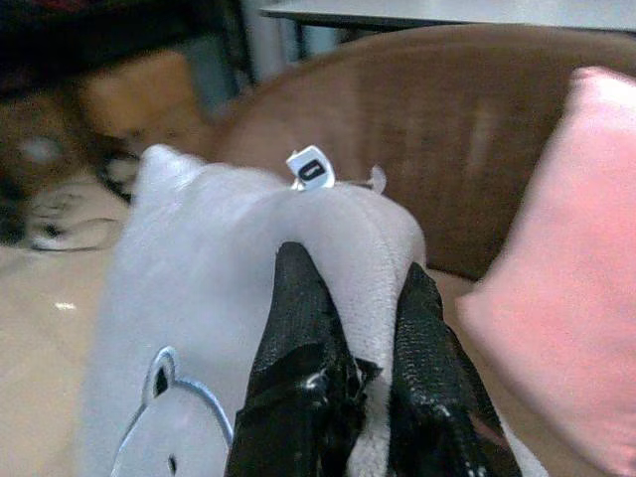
Checking: how far is the surface at column 535, row 261 from my camera right now? (in cm) Just the number. Answer: 48.4
between the surface at column 393, row 433 and the surface at column 438, row 124 which is further from camera Answer: surface at column 438, row 124
Distance of the surface at column 620, row 112 from the lens? (in cm) Just the number. Answer: 43.2
Please tell me the depth of the surface at column 591, row 311 as seen from the camera. (in cm) Just the number. Answer: 41.5
I need the actual distance from the surface at column 393, row 433 to the surface at column 551, row 387, not the on-screen one. (in cm) Just the number. Answer: 50.2
Guess how far the surface at column 589, row 140 is from the lens. (in cm) Just the number. Answer: 44.9
How far away does the surface at column 551, row 387 sit from the point where this was shot? (in cm) Just the number. Answer: 46.4
What's the spatial distance between the surface at column 535, row 261 and the surface at column 591, row 311? (in cm) Just the number. Answer: 8.6
